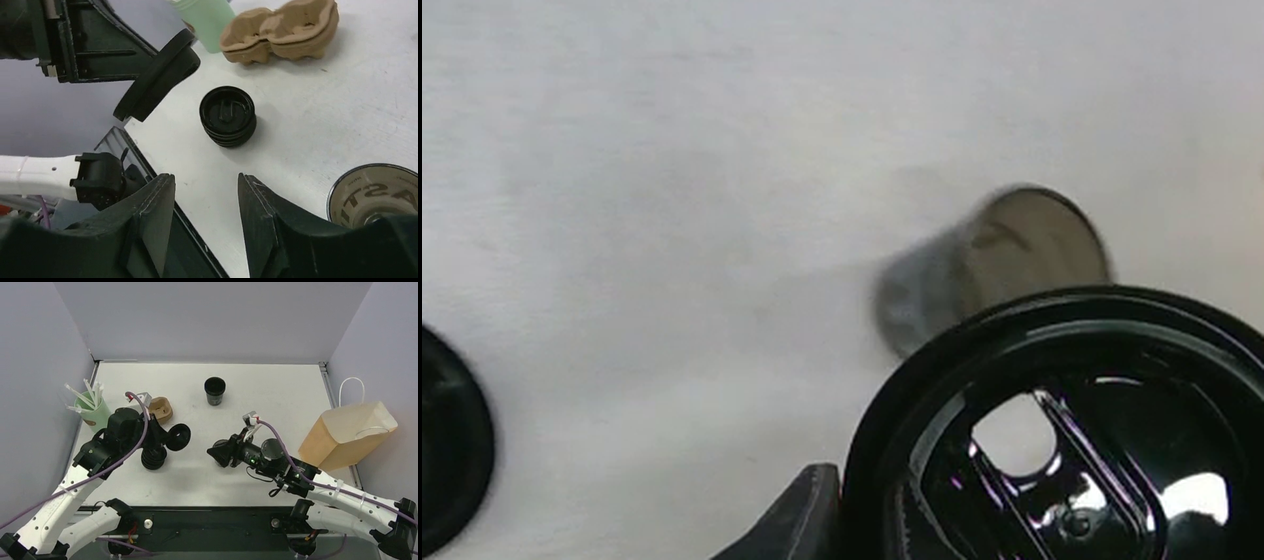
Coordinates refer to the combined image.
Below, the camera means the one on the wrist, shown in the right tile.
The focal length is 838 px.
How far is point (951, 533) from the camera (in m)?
0.150
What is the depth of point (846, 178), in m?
0.414
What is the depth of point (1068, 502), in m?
0.153
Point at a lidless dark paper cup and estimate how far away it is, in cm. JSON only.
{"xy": [997, 268], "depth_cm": 37.0}
